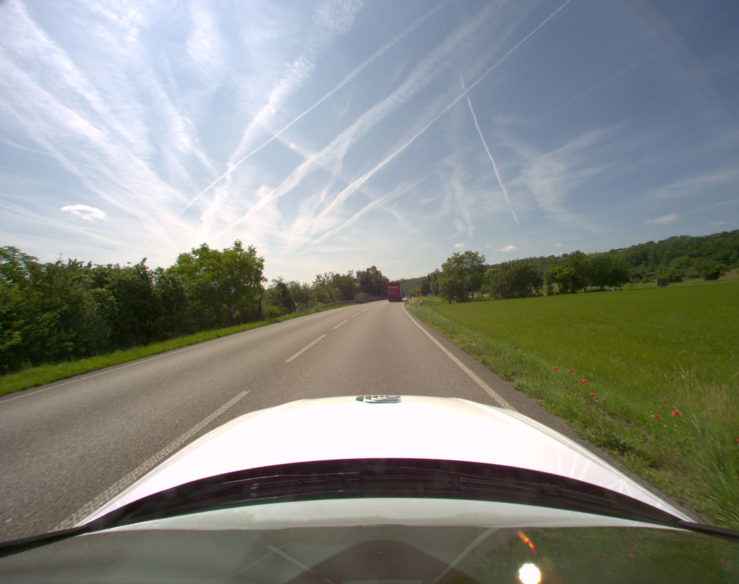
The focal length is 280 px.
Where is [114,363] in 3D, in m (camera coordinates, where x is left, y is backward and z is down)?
(6.17, -6.56, 1.72)

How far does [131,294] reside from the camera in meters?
11.3

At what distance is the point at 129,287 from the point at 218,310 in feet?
19.0

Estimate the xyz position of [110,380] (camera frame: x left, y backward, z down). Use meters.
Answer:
(4.99, -5.22, 1.68)

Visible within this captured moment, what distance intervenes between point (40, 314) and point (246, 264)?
10.1 m

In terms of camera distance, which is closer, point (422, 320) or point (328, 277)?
point (422, 320)

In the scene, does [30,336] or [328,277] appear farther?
[328,277]

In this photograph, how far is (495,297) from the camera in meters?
67.5

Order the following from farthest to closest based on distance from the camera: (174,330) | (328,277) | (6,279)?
(328,277)
(174,330)
(6,279)

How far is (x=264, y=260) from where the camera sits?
2053cm

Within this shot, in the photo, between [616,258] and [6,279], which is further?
[616,258]

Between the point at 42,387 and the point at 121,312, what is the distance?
22.4 ft

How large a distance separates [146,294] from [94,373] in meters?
6.85

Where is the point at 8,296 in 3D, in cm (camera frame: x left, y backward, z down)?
(1032, -781, 17)

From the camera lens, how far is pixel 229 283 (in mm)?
17240

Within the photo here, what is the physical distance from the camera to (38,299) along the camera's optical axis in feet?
26.8

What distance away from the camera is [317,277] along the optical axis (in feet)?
189

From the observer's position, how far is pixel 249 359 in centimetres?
664

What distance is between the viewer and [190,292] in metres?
14.6

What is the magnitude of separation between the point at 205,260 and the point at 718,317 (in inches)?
1175

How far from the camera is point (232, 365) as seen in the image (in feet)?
19.7

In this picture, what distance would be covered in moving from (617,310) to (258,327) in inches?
1025

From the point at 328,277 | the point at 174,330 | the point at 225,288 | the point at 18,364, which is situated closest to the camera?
the point at 18,364
